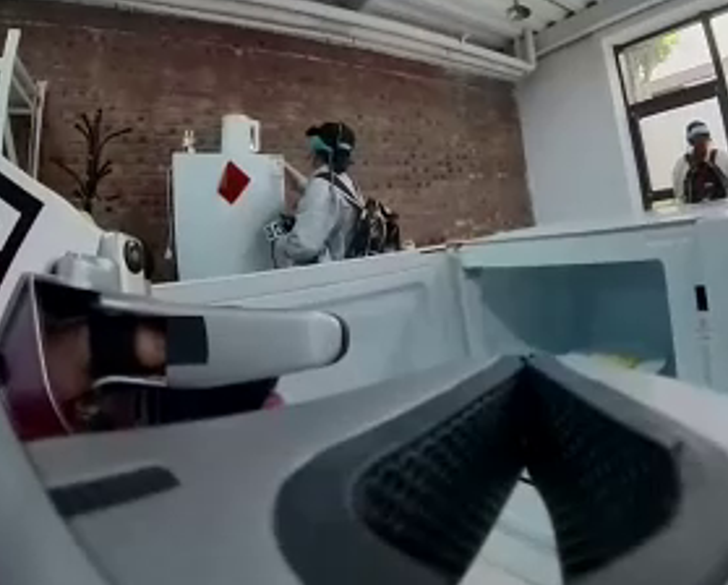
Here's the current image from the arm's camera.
depth check: the surface at <293, 56> beyond the microwave at <721, 299>? Write 1 for yes and 0 for no.
Answer:
1
Please tell me the depth of the surface at <450, 97> as seen from the camera.
Answer:
Approx. 2.99 m.
Which one is more distant from the lens: the surface at <645, 131> or the surface at <549, 238>?
Answer:
The surface at <645, 131>.
Given 2 m, is the surface at <494, 176> nearer the camera than that? Write 1 for yes and 0 for no.
Answer:
0
